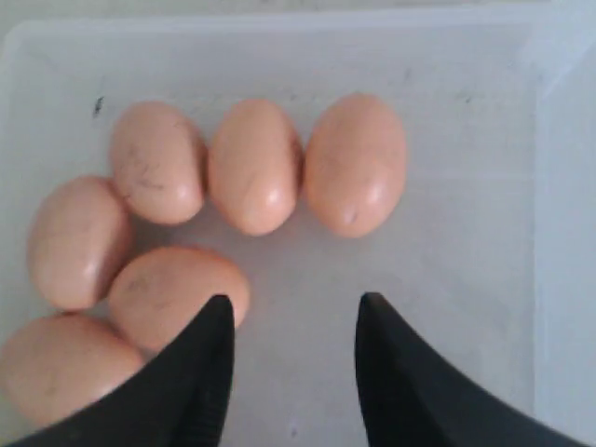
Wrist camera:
How wide is the brown egg @ 355,169 from the gripper's point of view?
1) 1.9 centimeters
2) 4.0 centimeters

2) 4.0 centimeters

distance from camera to the brown egg @ 355,169?
1) 18.0 centimeters
2) 5.5 centimeters
3) 12.1 centimeters
4) 8.1 centimeters

1) 18.0 centimeters

Sanity check: how long is the brown egg @ 355,169 really?
1) 12.9 centimeters
2) 5.9 centimeters
3) 60.2 centimeters
4) 27.8 centimeters

2) 5.9 centimeters

